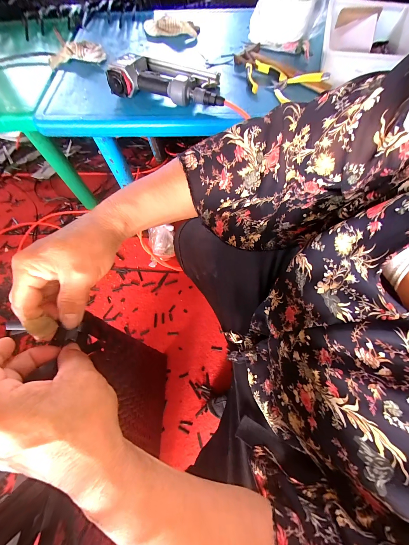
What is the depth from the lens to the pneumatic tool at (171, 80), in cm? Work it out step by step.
Edge pixels: (105, 72), (218, 89)
Actual span across the view ≈ 28.4 cm
Span in the image = √((218 - 105)² + (89 - 72)²) = 114 px
Focal length ≈ 220 px
Depth = focal length × actual span / span in the image = 220 × 28.4 / 114 = 54.8 cm
